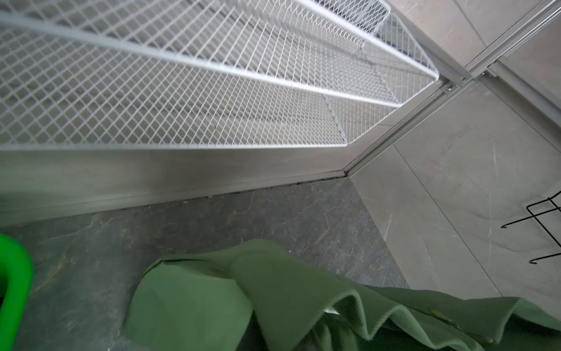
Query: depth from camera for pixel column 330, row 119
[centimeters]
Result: 30.0 centimeters
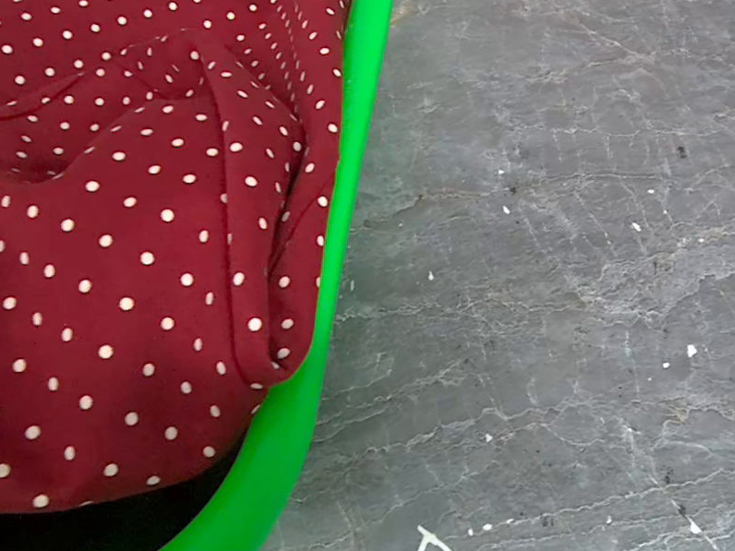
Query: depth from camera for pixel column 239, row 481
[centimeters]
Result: 17.4 centimeters
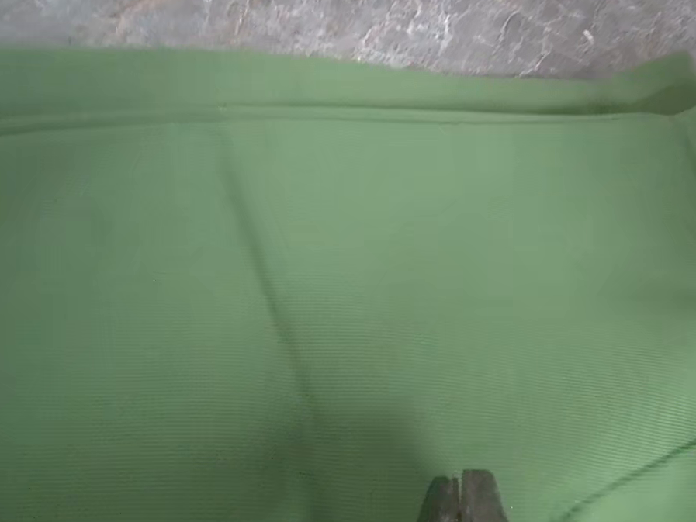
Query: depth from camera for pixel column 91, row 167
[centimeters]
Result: 15.5 centimeters
